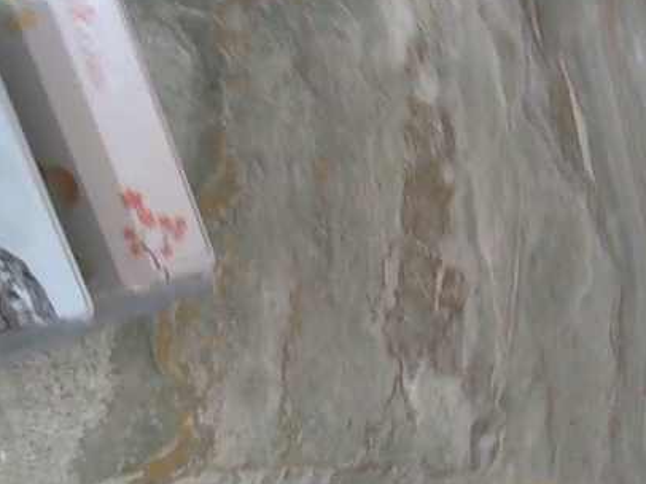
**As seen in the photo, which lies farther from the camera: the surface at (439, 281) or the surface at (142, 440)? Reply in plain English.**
The surface at (439, 281) sits farther back.

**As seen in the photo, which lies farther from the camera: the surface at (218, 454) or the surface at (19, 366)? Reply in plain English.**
The surface at (218, 454) sits farther back.

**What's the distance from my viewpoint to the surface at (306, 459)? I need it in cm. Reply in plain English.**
The depth is 25.0 cm.

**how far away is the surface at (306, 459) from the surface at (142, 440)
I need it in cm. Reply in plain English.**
About 6.8 cm apart.

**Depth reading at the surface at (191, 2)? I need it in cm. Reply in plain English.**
22.8 cm, roughly.

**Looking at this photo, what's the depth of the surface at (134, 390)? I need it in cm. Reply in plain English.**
About 21.9 cm from the camera.

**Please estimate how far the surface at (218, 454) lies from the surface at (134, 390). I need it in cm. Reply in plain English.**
They're about 4.2 cm apart.

